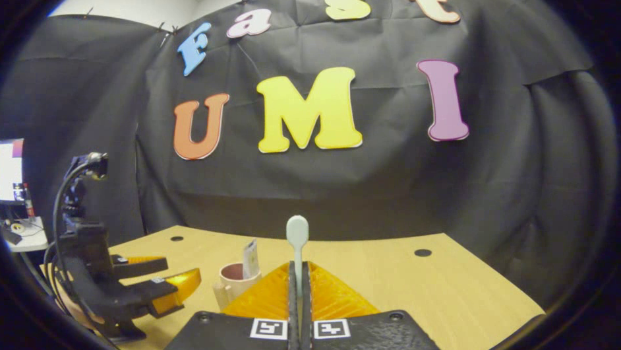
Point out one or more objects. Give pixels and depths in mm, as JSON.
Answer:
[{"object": "toothbrush", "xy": [297, 235], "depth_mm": 144}]

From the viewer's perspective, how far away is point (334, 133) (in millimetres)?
657

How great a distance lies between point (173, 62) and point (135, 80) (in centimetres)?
27.8

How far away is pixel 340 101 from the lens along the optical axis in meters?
0.646

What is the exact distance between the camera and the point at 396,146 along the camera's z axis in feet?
1.961

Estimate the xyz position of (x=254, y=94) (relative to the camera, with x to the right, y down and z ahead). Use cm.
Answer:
(-20.9, -34.3, 73.1)

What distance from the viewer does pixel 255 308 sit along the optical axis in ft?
0.271

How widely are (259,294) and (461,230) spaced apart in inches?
29.08

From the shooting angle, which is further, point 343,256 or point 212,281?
point 343,256

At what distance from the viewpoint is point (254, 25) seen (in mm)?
725

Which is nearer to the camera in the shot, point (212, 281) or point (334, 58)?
point (212, 281)

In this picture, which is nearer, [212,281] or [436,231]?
[212,281]

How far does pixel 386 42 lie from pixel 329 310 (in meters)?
0.834

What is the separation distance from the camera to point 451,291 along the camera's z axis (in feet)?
0.948

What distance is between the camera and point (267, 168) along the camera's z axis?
2.345ft

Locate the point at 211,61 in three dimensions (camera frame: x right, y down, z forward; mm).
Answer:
(-462, -609, 789)

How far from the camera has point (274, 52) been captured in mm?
706

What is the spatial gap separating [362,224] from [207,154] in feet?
2.155
